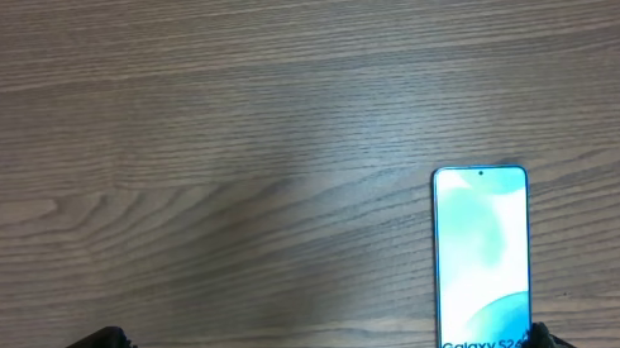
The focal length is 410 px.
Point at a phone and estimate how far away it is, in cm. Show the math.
Location: (480, 192)
Opposite edges: (435, 266), (527, 263)
Size in pixels = √((527 - 435)² + (266 - 263)²) = 92 px
Real size ≈ 7.4 cm
Distance = focal length × real size / size in pixels = 410 × 7.4 / 92 = 33.0 cm
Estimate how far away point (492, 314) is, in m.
0.33
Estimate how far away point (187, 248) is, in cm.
32.7
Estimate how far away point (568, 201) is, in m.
0.34
